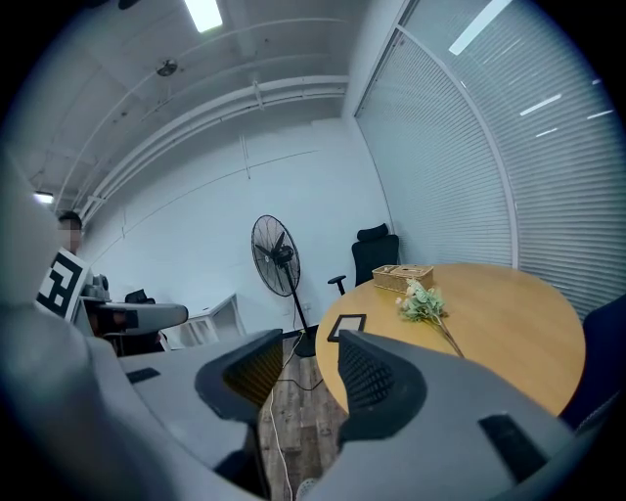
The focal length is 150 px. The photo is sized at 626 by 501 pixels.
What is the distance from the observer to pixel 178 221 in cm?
148.9

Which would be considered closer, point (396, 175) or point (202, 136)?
point (396, 175)

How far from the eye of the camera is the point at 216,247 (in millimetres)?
1545

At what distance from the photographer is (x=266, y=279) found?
1.454 metres

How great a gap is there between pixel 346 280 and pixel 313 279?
0.386m

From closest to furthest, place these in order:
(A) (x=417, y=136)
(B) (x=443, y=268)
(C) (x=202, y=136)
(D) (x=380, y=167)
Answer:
(B) (x=443, y=268) → (A) (x=417, y=136) → (D) (x=380, y=167) → (C) (x=202, y=136)

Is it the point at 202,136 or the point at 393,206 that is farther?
the point at 202,136

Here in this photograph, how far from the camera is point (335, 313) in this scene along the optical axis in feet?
2.040

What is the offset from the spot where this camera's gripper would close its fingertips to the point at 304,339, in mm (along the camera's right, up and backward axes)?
(-77, -882, -1397)

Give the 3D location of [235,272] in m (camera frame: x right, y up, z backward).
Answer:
(-0.885, -0.206, -1.578)

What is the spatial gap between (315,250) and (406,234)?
3.065 ft

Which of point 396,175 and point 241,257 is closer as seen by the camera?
point 396,175

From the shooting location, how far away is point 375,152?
4.128 feet

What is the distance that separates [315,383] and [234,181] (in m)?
2.161

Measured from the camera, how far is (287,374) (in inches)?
42.96

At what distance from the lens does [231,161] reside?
1488 mm

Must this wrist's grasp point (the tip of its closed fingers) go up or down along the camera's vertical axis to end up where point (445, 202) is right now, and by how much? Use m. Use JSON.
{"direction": "up", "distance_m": 0.393}

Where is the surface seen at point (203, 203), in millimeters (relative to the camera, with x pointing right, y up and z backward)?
(-1309, 625, -1498)

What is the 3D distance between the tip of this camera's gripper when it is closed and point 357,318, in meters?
0.490

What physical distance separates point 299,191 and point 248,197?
0.582 meters

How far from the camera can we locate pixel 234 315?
1.570m

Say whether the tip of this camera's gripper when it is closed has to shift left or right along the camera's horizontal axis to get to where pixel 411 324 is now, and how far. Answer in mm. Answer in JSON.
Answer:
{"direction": "right", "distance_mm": 325}

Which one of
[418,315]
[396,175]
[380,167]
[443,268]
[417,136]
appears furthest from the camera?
[380,167]

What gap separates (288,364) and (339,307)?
3.412ft

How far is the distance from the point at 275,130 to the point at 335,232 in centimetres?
150.1

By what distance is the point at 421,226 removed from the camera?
3.342 ft

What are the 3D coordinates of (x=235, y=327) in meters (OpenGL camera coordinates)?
(-0.943, -0.891, -1.584)
